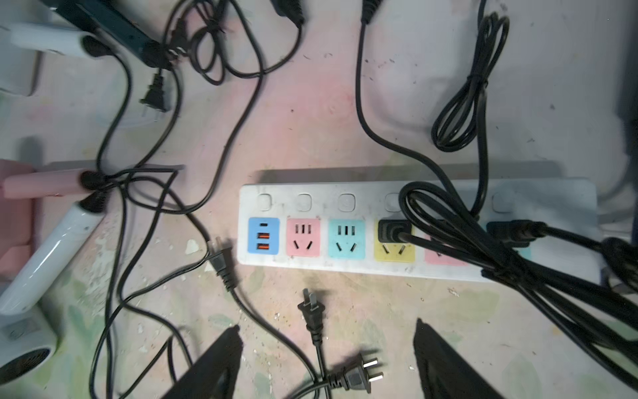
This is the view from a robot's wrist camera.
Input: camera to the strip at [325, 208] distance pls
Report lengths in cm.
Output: 21.2 centimetres
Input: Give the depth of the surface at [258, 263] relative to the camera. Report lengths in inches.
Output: 8.9 inches
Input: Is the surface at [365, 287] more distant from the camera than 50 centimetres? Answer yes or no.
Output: no
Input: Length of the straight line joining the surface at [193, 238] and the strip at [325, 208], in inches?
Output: 7.1 inches
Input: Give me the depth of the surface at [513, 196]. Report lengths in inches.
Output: 6.9 inches
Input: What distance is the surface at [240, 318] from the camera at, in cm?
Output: 25.8 centimetres
